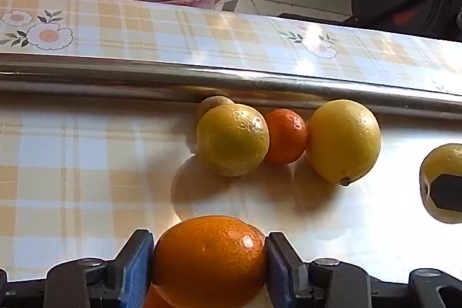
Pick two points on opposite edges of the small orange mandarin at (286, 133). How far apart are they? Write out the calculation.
Real size: about 3.8 cm
Edges: (286, 108), (286, 164)
Size in the image = 164 - 108 = 56 px
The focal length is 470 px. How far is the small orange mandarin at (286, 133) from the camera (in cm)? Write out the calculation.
Depth = focal length * real size / size in the image = 470 * 3.8 / 56 = 31.9 cm
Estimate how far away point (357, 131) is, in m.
0.30
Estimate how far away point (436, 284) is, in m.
0.09
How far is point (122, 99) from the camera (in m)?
0.33
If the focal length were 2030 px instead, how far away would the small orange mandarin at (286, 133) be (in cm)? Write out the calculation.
Depth = focal length * real size / size in the image = 2030 * 3.8 / 56 = 137.8 cm
